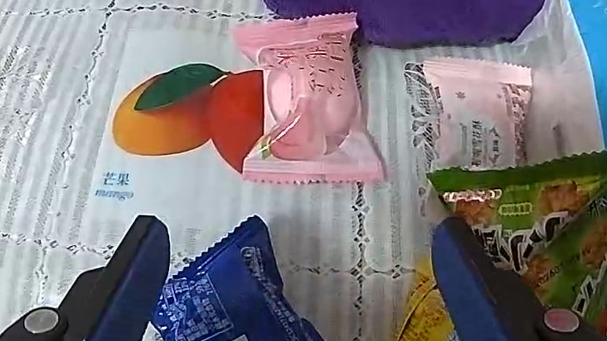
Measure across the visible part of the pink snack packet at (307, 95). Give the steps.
Actual size ≈ 6.8 cm
Opposite edges: (302, 19), (313, 181)
Apparent size = √((313 − 302)² + (181 − 19)²) = 162 px
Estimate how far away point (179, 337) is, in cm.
14.0
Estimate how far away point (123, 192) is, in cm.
18.1
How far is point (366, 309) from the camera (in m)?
0.164
